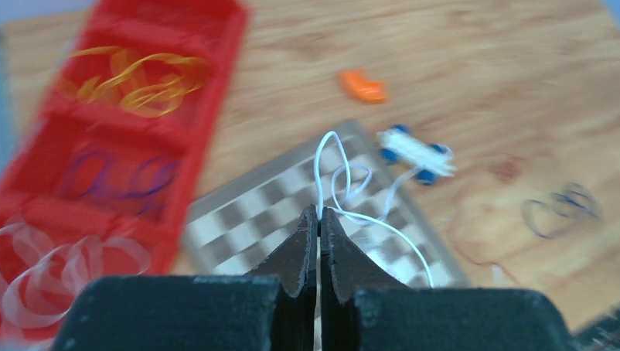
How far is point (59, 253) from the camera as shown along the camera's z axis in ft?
1.27

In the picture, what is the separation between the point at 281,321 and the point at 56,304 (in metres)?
0.44

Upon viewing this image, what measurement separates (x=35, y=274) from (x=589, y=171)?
80.8 centimetres

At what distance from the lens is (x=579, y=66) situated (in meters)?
0.63

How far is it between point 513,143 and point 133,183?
588 millimetres

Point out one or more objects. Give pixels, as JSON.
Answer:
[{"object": "thin white cable", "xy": [332, 172]}]

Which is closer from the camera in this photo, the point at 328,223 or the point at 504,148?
the point at 328,223

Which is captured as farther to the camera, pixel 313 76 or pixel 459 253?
pixel 313 76

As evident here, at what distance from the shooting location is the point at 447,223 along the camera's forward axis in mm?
486

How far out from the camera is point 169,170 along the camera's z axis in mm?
454

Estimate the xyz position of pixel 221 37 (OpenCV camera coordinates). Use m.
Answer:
(-0.138, -0.216, 0.526)

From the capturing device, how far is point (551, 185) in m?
0.53

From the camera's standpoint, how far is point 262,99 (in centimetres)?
51.4

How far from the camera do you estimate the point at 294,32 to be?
0.56 m

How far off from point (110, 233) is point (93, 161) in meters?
0.14

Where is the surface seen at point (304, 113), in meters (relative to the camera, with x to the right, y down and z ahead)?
(-0.008, -0.096, 0.516)

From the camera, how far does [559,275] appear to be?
1.583 feet

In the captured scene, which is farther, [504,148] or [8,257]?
[504,148]
